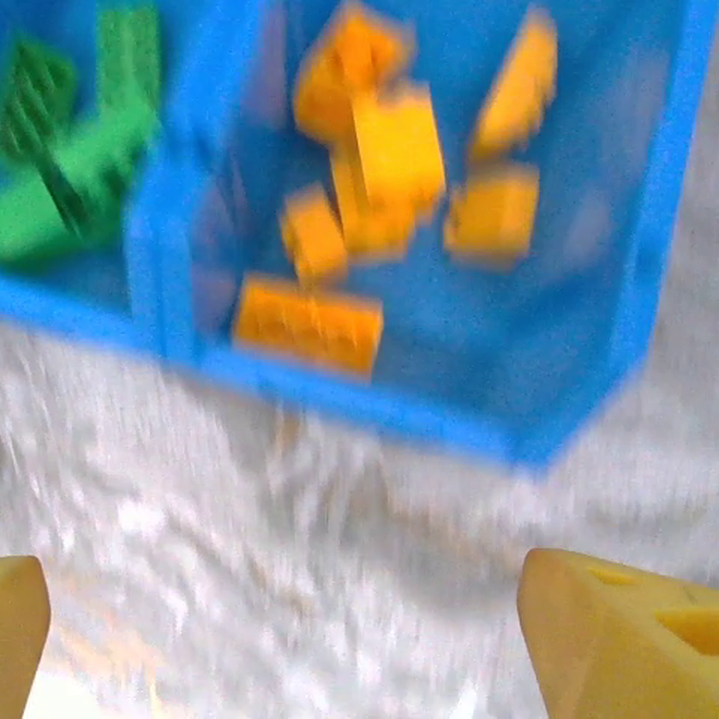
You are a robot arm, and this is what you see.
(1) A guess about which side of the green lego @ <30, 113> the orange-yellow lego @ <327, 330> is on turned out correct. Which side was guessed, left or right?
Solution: right
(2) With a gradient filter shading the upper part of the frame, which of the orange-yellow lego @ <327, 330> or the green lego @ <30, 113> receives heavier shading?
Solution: the green lego
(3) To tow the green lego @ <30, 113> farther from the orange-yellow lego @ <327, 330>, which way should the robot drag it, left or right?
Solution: left
